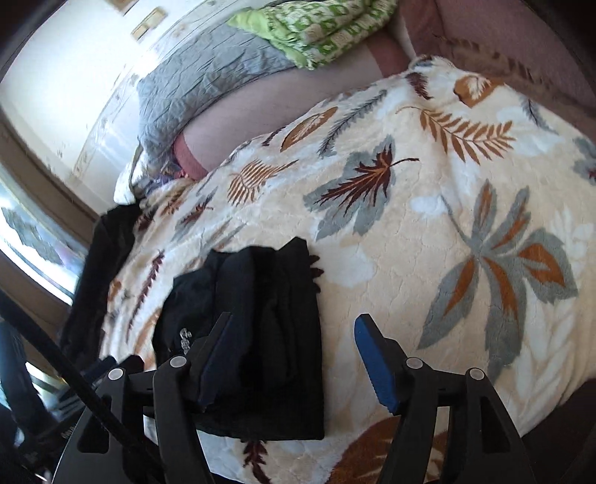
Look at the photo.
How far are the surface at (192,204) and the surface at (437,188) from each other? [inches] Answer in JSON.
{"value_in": 21}
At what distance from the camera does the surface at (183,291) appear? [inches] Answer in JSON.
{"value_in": 8}
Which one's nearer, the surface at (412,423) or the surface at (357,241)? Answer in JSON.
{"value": "surface at (412,423)"}
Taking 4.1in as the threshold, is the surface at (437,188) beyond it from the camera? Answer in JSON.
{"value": true}
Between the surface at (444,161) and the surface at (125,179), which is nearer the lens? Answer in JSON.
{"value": "surface at (444,161)"}
